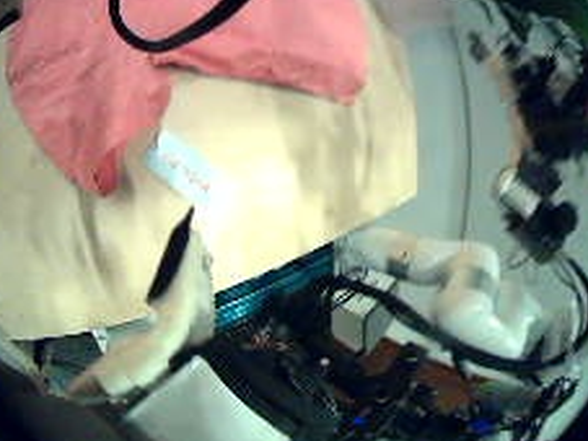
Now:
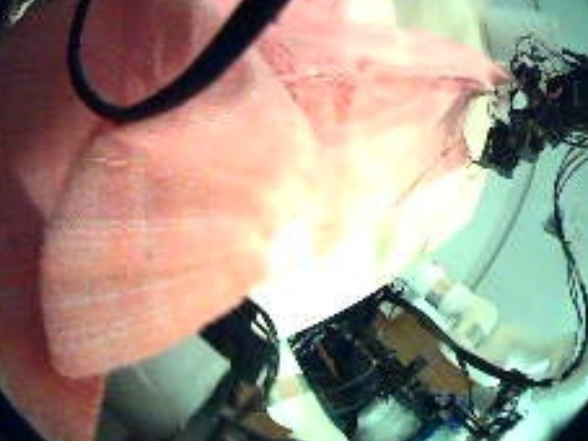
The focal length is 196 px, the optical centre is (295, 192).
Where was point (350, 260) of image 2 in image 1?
[228, 152]
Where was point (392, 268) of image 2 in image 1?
[315, 213]
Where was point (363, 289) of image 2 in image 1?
[275, 239]
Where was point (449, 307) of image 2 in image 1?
[421, 266]
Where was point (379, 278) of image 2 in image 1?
[298, 226]
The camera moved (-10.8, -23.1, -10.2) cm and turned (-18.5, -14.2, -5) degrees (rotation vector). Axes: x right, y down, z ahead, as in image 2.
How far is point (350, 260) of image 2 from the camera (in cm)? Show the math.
In image 1: (228, 152)
Lens distortion: small
With the camera's turn undone = (228, 152) rotated by (18.5, 14.2, 5) degrees = (281, 79)
Parallax in y = 79 − 260 = -181 px
Pixels from centre = 79 − 192 = -113 px
Depth = (focal length × move down − pixels from centre × move ahead) ÷ parallax = (196 × (-23.1) − (-113) × (-10.2)) ÷ (-181) = (-4527.6 − 1152.6) ÷ (-181) = -5680.2 ÷ (-181) = 31.4 cm
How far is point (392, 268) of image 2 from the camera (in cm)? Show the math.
In image 1: (315, 213)
Lens distortion: too large to triangulate
Estimated depth ≈ 39.7 cm
